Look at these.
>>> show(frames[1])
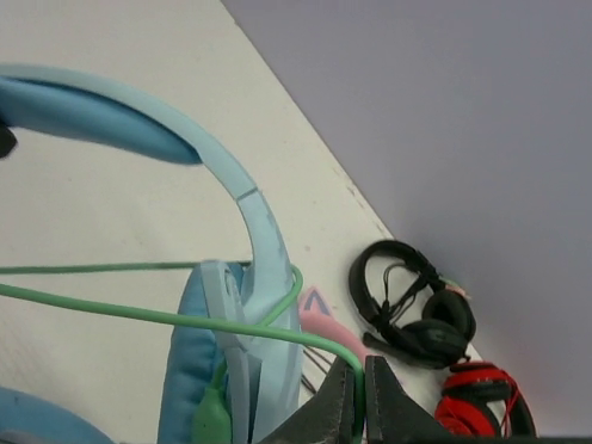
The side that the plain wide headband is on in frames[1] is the left.
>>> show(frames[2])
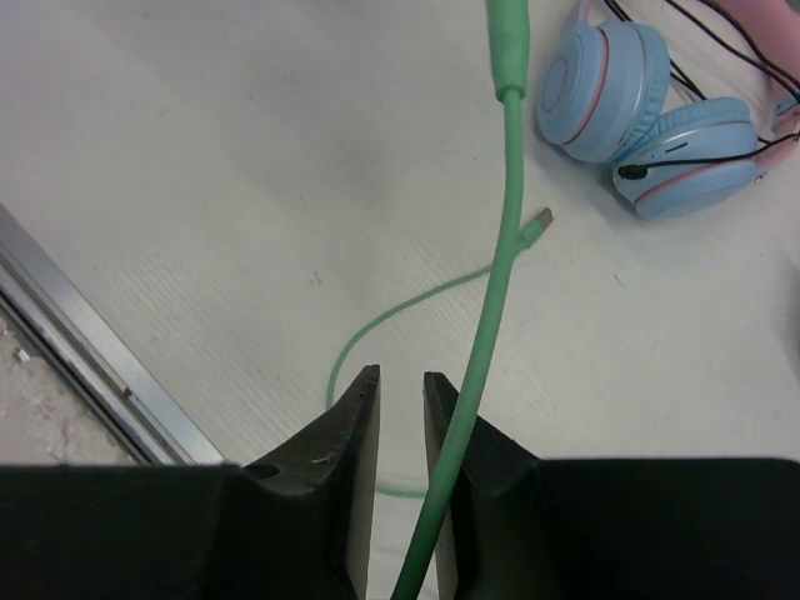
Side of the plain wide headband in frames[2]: right.
